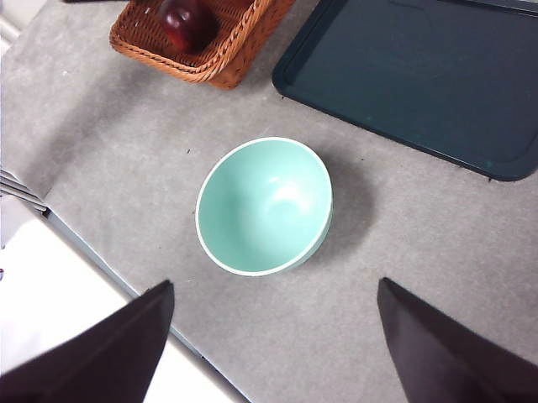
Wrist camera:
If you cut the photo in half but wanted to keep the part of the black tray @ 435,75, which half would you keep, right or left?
Right.

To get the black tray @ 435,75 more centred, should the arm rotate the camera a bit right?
Yes.

